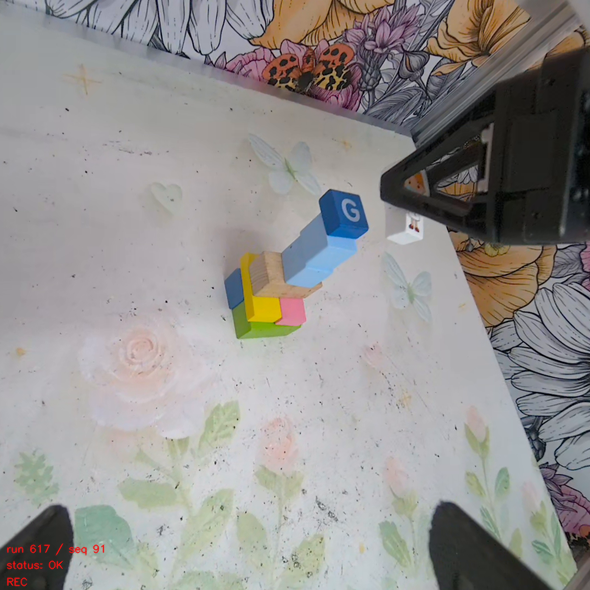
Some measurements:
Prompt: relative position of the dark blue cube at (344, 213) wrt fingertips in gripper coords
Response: Right 6.9 centimetres, up 3.0 centimetres, forward 21.0 centimetres.

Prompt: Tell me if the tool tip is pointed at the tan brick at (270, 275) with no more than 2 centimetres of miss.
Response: No.

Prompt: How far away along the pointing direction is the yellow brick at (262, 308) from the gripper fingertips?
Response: 24.5 centimetres.

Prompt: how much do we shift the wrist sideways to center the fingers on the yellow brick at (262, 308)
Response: Right 1.2 centimetres.

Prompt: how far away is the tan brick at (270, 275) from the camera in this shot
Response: 31.6 centimetres.

